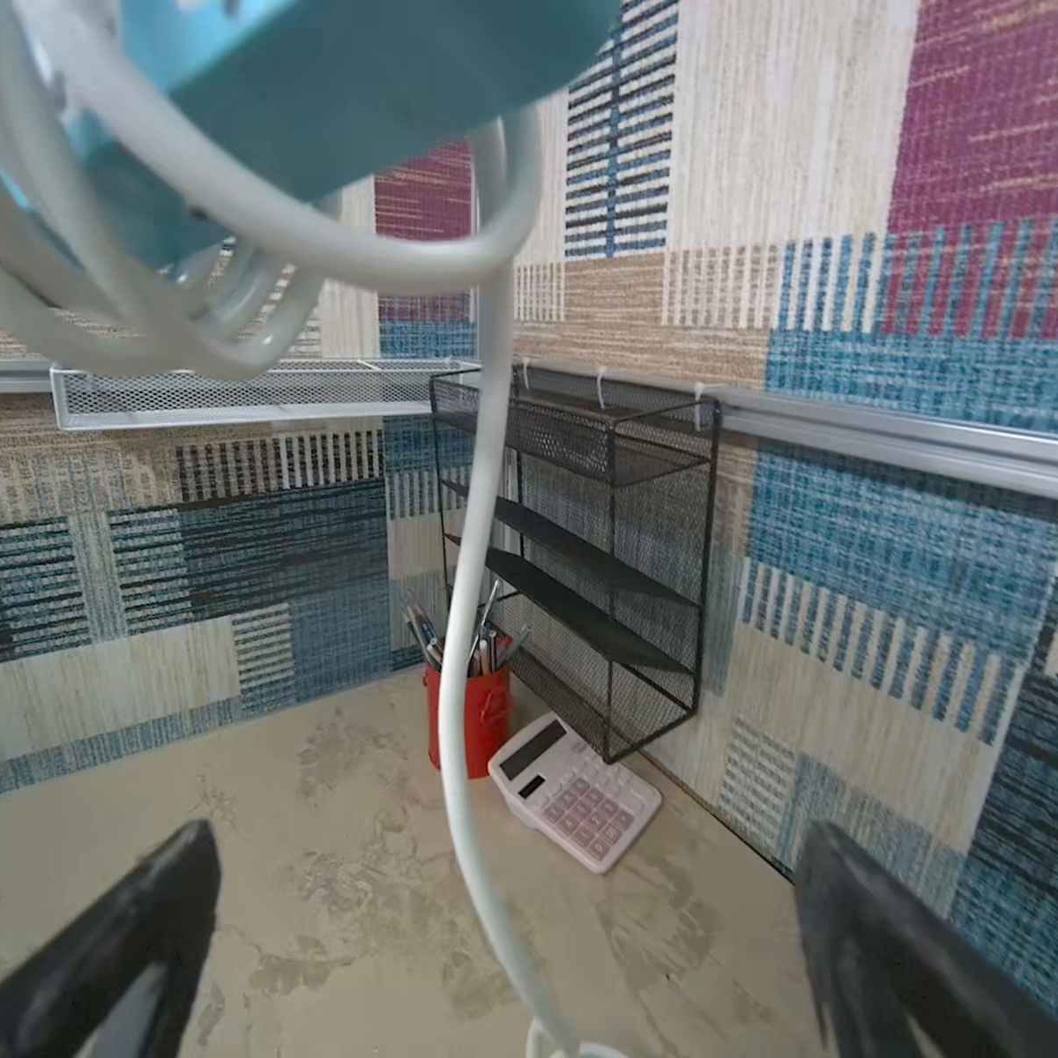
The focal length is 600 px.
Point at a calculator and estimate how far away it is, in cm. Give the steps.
Position in the image: (582, 799)
Edges: (505, 743), (635, 838)
Span in the image = √((635 − 505)² + (838 − 743)²) = 161 px
Actual span ≈ 15.1 cm
Depth = focal length × actual span ÷ span in the image = 600 × 15.1 ÷ 161 = 56.3 cm
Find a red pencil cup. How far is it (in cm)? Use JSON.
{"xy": [488, 707], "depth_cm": 61.8}
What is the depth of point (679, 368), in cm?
58.1
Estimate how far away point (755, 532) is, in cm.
54.4
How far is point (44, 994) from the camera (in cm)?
6.3
